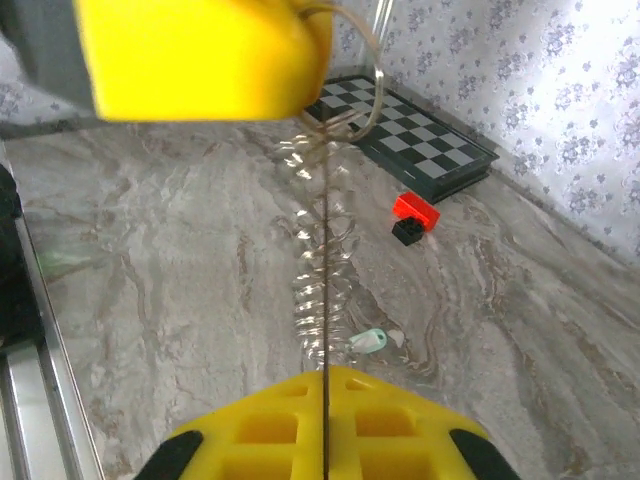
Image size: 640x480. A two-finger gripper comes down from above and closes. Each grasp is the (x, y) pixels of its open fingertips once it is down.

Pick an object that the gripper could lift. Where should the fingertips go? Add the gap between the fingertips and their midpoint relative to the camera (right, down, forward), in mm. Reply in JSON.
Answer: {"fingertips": [[385, 204], [433, 238]], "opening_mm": 87, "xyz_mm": [127, -28, 566]}

